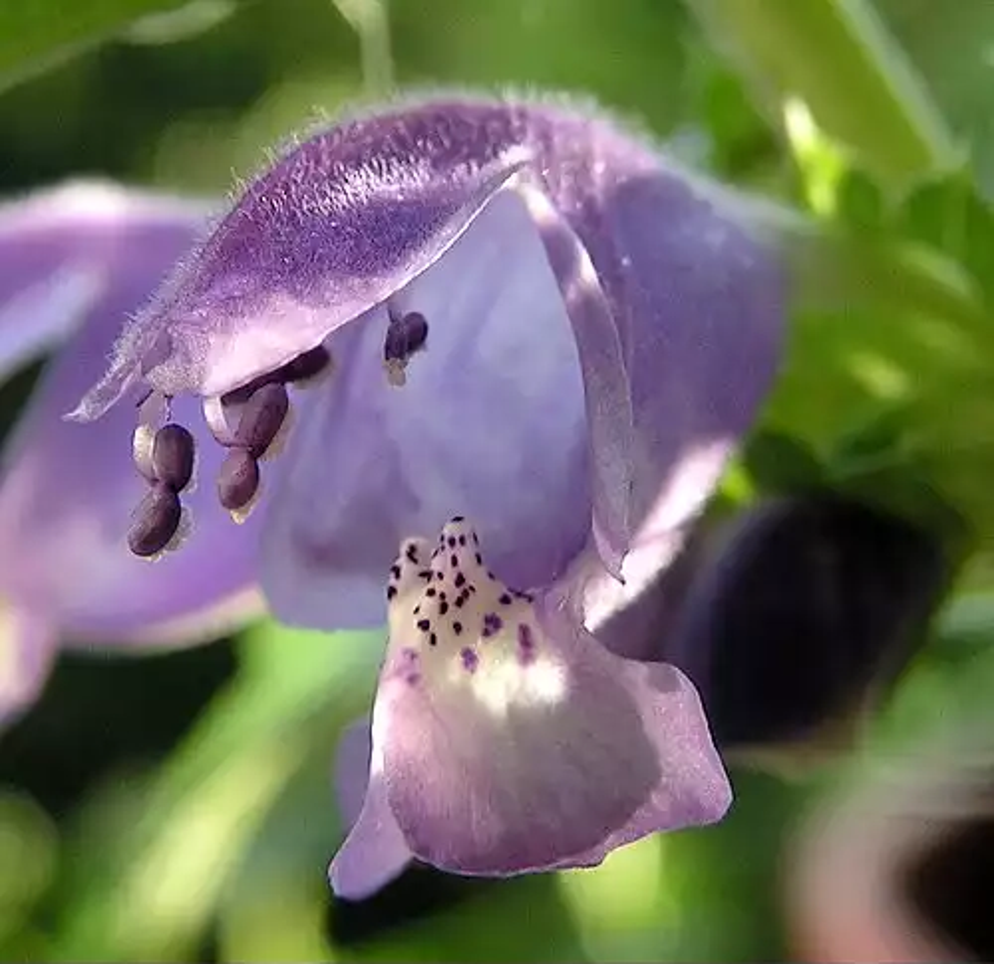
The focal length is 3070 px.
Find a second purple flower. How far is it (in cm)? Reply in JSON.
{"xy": [476, 450], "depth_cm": 6.2}
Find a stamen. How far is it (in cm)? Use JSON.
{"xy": [402, 344], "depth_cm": 6.1}
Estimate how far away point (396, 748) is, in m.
0.056
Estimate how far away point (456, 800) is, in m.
0.055
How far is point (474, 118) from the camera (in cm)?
6.2
